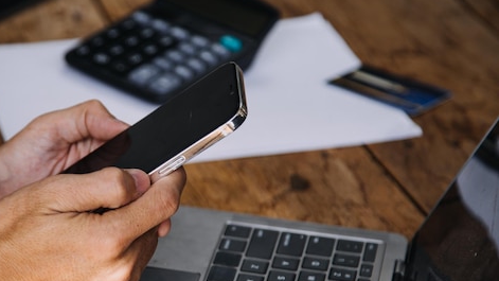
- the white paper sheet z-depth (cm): 101
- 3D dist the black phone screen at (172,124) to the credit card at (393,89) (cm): 27
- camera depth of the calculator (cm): 103
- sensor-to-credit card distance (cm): 101
